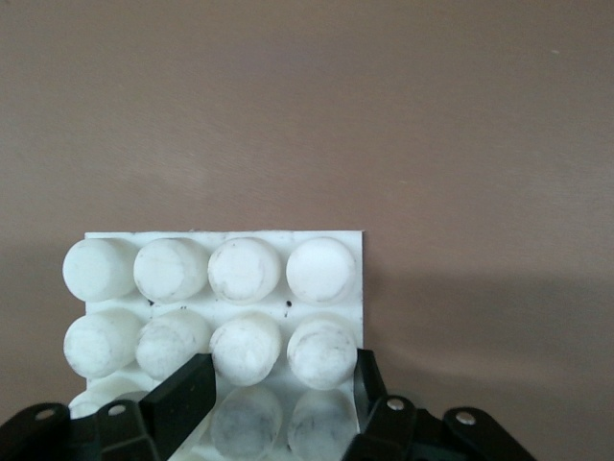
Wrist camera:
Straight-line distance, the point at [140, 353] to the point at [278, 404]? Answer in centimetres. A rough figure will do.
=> About 6cm.
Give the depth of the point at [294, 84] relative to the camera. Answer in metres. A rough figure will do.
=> Its depth is about 0.16m.
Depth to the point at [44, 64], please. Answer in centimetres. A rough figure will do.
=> It's about 17cm away.
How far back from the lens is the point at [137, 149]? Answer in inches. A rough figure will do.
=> That's 7in.
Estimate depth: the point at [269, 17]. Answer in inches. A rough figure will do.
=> It's about 6in away.
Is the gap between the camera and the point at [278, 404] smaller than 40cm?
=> Yes
